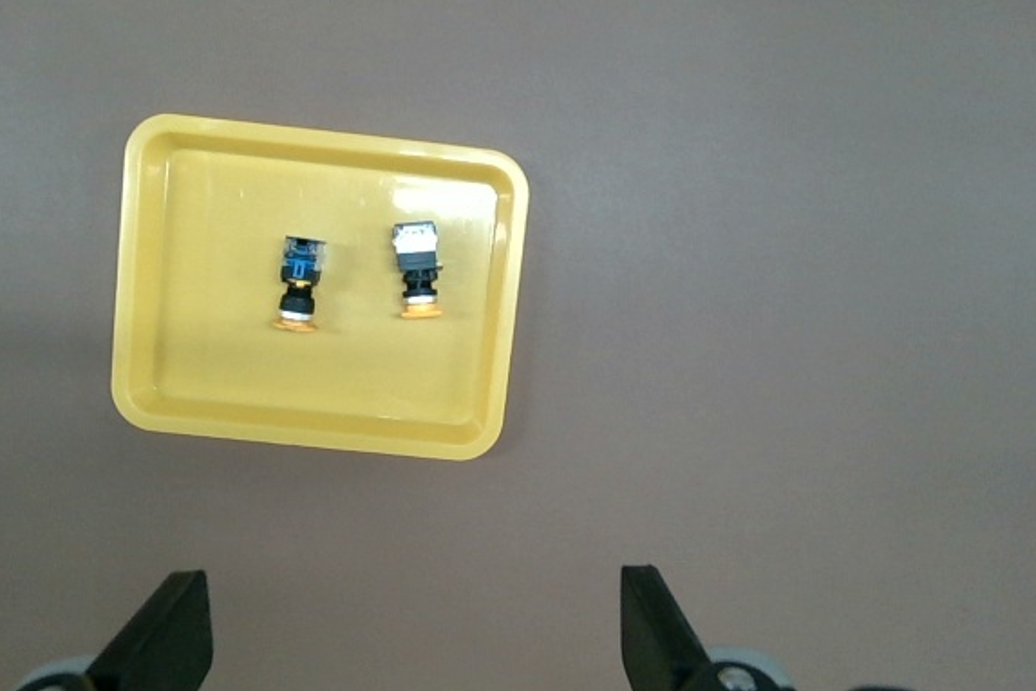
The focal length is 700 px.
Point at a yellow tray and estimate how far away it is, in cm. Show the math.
Position in the image: (378, 380)
Opposite edges: (119, 268), (515, 308)
Size in the image = √((515 - 119)² + (308 - 268)²) = 398 px
Actual size ≈ 33.0 cm
Distance from the camera = focal length · actual size / size in the image = 700 · 33.0 / 398 = 58.0 cm
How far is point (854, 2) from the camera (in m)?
0.59
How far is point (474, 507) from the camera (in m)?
0.63
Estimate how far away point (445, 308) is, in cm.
61.2
